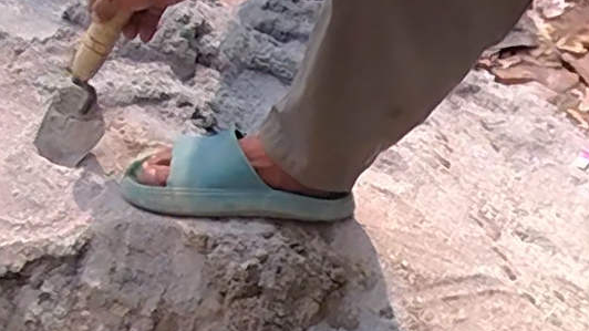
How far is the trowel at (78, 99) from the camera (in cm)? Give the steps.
Edge pixels: (126, 18), (54, 163)
Real size ≈ 19.7 cm
Size in pixels = √((126 − 54)² + (163 − 18)²) = 162 px
Focal length ≈ 640 px
Distance from the camera = focal length × real size / size in pixels = 640 × 19.7 / 162 = 77.8 cm
